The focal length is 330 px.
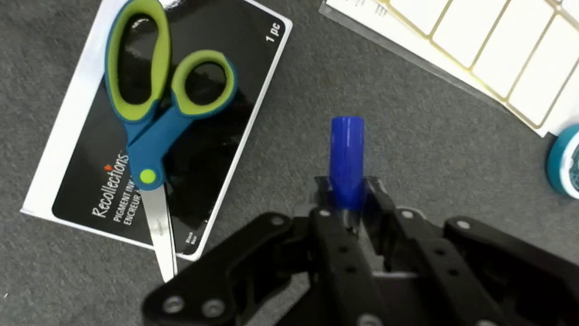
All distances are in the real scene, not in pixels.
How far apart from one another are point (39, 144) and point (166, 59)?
0.363ft

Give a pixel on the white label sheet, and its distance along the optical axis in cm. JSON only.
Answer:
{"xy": [480, 40], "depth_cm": 30.2}

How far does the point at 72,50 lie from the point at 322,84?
18.3cm

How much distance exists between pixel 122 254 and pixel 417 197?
25.7 cm

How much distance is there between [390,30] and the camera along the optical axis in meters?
0.279

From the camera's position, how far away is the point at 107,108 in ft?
0.729

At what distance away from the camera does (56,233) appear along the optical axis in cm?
24.4

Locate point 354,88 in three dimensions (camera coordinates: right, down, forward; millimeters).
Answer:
(55, -64, 280)

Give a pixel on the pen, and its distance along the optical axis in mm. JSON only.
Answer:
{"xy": [347, 160], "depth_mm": 161}

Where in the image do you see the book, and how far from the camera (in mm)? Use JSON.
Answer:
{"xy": [213, 159], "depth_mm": 244}

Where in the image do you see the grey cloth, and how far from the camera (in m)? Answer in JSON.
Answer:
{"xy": [429, 136], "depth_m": 0.305}

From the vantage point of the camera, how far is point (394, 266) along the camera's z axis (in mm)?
127

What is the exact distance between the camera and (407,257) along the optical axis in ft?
0.354

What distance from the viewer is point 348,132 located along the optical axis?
163 millimetres

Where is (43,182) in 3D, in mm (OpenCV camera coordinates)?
(-167, 13, 226)

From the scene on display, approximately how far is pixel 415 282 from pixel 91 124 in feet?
0.721

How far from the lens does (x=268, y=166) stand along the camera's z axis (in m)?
0.272

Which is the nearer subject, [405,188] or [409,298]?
[409,298]

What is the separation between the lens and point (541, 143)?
0.336 metres

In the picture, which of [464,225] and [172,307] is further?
[464,225]

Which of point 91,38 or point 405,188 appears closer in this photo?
point 91,38
